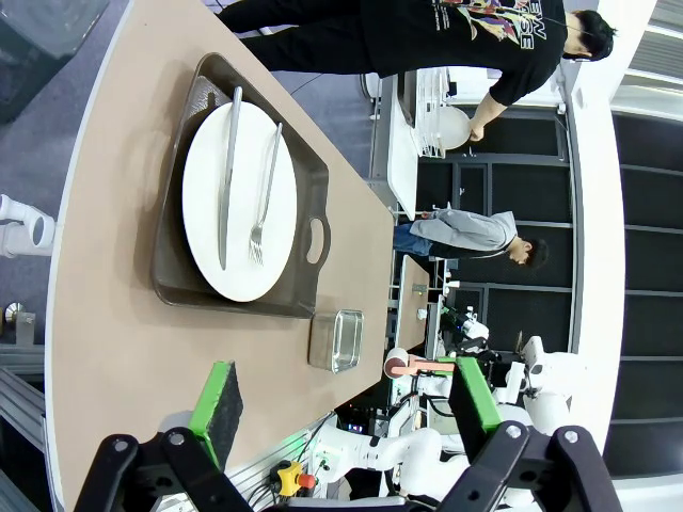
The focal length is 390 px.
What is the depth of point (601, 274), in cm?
350.8
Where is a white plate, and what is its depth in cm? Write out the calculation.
Location: (245, 282)
Edges: (239, 114), (239, 301)
Size in the image = 301 - 114 = 187 px
Actual size ~ 23.7 cm
Distance from the camera = focal length * actual size / size in the image = 390 * 23.7 / 187 = 49.4 cm
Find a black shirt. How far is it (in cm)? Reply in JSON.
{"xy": [510, 37], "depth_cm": 99.5}
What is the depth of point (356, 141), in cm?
309.7
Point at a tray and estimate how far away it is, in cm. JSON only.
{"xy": [178, 283], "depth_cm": 39.9}
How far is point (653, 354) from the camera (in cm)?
315.2
